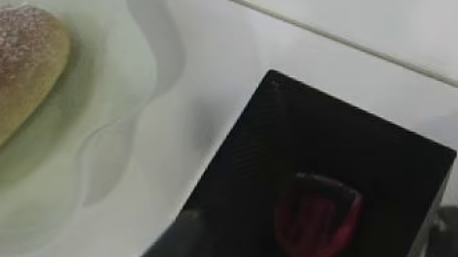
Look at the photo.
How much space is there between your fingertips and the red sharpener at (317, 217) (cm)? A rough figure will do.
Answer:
About 18 cm.
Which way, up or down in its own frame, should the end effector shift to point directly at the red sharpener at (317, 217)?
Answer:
Down.
